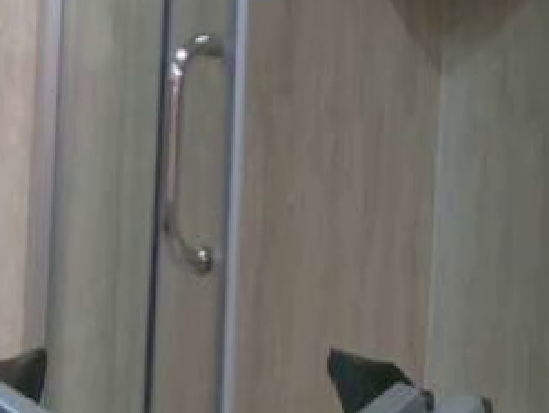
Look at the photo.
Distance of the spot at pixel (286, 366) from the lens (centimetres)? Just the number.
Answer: 111.9
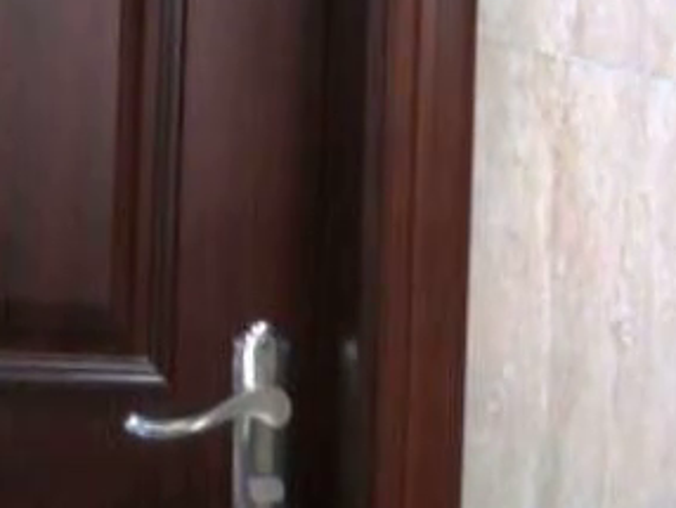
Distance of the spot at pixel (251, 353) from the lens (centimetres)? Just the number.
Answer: 58.3
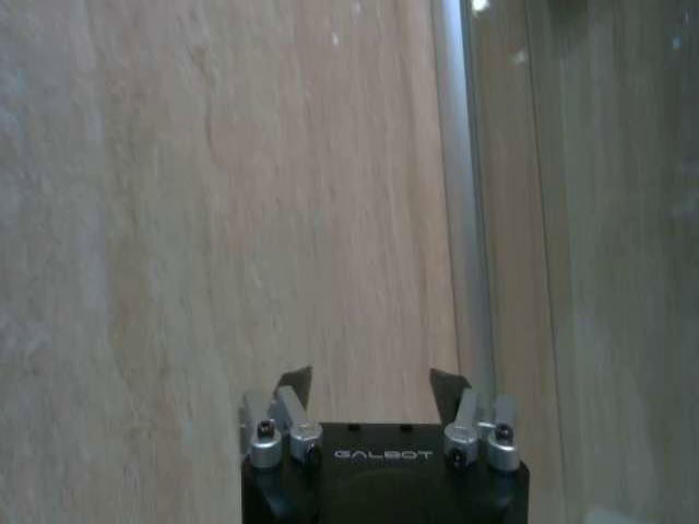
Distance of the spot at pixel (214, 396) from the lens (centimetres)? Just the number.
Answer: 24.0
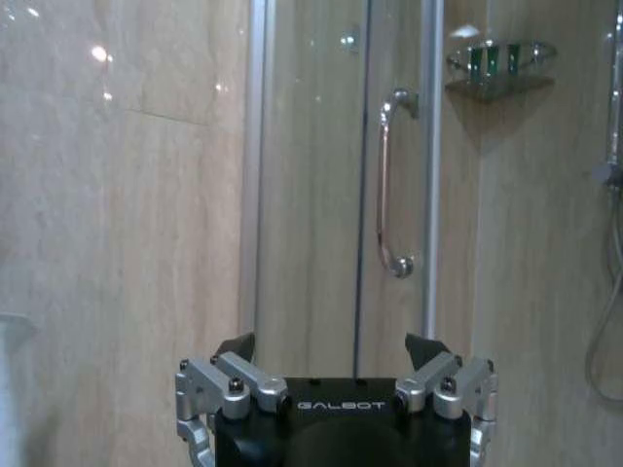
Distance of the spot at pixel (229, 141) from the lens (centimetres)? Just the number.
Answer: 68.2
